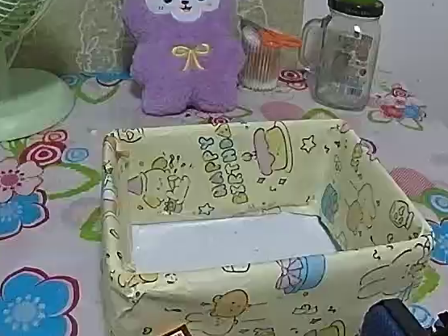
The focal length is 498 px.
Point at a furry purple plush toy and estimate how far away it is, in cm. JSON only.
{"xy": [183, 28], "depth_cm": 56.9}
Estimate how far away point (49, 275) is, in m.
0.38
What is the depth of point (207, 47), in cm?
57.3
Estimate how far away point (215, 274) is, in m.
0.24
